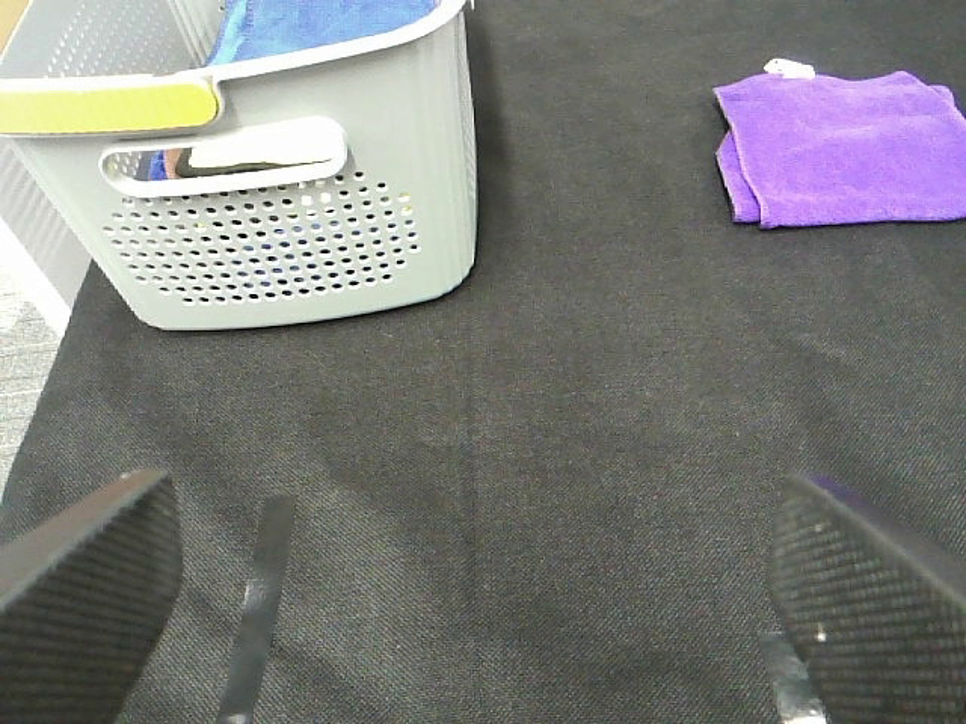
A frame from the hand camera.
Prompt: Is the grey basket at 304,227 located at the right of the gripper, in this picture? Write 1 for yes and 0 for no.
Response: 0

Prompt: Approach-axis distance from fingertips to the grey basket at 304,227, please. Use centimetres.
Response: Around 30.8 centimetres

